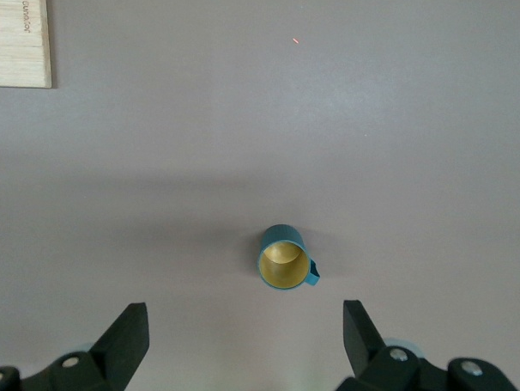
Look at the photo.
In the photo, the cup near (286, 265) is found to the right of the gripper.
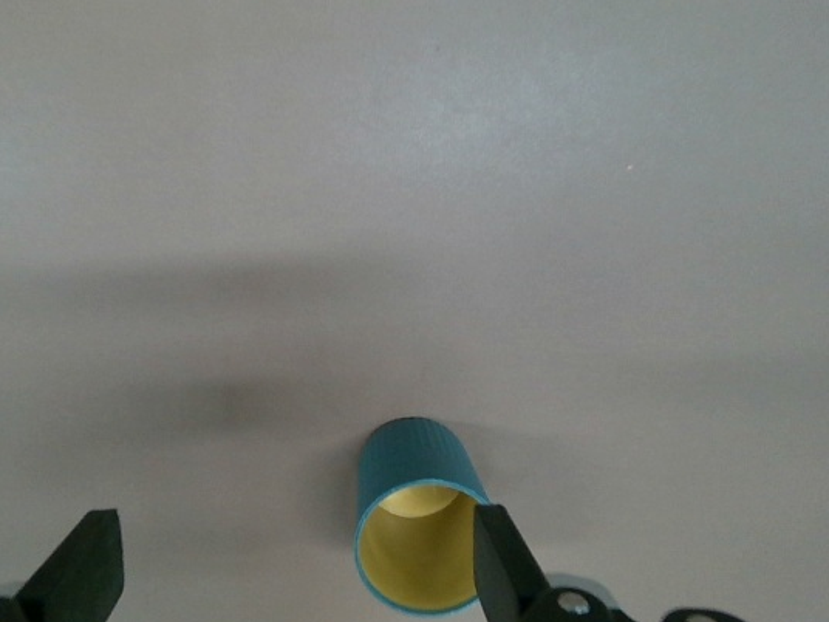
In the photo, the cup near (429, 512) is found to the right of the gripper.
